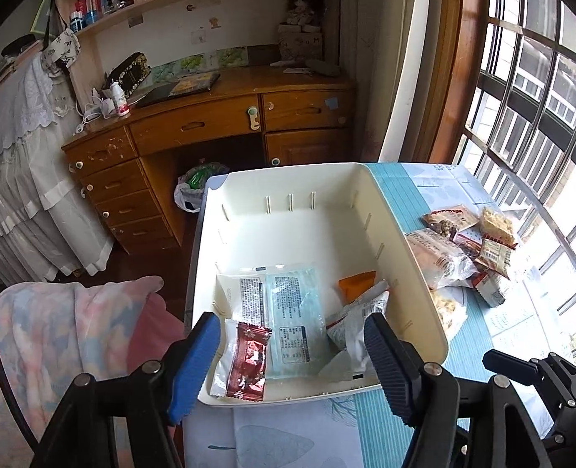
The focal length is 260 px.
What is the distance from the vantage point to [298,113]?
2.759 ft

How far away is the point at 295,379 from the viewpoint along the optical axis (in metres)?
0.26

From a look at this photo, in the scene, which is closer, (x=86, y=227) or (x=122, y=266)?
(x=86, y=227)

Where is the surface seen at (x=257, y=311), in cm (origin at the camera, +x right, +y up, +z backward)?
(-3.5, -8.7, -28.2)

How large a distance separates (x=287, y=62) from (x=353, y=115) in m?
0.42

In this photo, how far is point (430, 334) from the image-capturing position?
0.735 feet

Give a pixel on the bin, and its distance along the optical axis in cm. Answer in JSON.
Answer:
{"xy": [401, 269], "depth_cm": 29.1}

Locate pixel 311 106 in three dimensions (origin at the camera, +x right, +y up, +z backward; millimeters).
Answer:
(83, 451, -824)

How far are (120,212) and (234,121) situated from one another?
678 millimetres

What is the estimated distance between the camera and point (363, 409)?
0.23 metres

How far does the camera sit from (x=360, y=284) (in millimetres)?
323

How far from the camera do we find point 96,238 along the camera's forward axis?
3.406 ft

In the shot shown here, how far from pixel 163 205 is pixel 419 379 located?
3.919ft

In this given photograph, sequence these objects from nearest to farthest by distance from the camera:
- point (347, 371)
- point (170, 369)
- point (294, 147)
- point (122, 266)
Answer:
point (170, 369) → point (347, 371) → point (294, 147) → point (122, 266)

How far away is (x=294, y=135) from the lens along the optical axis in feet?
2.97

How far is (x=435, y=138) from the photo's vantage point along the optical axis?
664 millimetres

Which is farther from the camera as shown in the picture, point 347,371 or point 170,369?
point 347,371

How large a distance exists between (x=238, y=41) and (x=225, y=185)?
1086 millimetres
